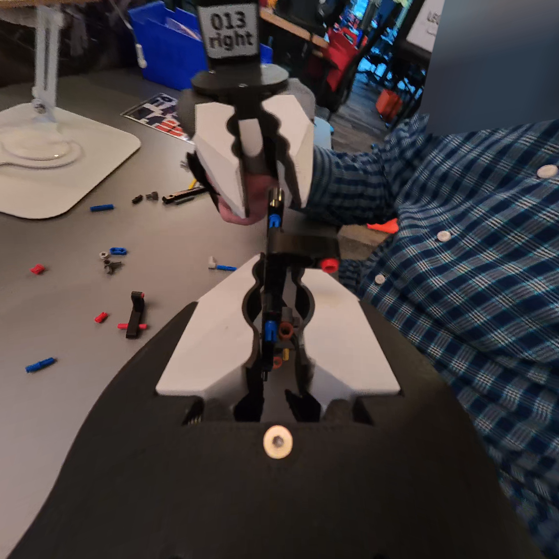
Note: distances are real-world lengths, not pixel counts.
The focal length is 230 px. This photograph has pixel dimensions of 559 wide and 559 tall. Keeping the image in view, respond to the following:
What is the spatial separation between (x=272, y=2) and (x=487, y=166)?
2022 millimetres

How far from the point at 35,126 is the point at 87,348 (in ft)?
1.139

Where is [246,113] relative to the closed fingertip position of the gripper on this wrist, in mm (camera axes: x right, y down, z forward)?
(-25, -110, 26)

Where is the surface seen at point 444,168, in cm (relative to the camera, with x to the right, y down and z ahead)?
(18.9, -12.7, 26.9)

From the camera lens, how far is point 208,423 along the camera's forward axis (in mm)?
54

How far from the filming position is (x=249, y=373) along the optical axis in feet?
0.232

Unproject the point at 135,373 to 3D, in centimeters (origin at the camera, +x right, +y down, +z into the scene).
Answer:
(-4.1, 2.7, 6.7)

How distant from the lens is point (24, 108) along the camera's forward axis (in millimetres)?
347

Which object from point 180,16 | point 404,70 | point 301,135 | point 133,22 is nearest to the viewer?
point 301,135

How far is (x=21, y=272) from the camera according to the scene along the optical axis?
22.3 cm

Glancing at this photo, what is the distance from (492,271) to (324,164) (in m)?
0.231

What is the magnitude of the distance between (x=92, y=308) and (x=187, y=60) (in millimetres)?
568

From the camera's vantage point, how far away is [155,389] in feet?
0.207

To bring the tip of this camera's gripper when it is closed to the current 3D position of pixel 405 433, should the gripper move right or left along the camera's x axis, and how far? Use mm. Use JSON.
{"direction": "right", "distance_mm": 29}

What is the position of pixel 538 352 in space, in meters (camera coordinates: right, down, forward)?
(0.181, 0.051, 0.164)

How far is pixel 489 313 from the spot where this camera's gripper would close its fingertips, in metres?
0.174

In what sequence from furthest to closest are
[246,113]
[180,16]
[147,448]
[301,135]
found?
[180,16] → [246,113] → [301,135] → [147,448]

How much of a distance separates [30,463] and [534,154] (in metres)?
0.445

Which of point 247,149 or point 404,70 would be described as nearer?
point 247,149

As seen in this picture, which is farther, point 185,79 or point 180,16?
point 180,16

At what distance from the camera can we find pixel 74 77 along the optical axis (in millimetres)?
446

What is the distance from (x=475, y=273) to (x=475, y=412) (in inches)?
5.02

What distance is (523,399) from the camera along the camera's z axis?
0.189 metres

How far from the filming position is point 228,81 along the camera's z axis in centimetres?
16.9

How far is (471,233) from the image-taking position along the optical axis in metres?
0.211

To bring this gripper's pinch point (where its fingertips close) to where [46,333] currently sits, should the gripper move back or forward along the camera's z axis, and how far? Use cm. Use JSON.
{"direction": "forward", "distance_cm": 5.0}

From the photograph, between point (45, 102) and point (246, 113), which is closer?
point (246, 113)
